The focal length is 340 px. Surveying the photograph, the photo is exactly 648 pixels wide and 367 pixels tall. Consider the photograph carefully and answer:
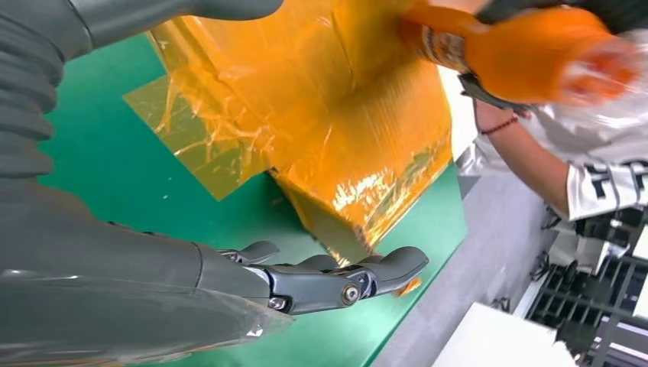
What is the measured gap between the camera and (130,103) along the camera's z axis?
8.84 inches

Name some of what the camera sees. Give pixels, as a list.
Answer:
- held bottle [527, 50]
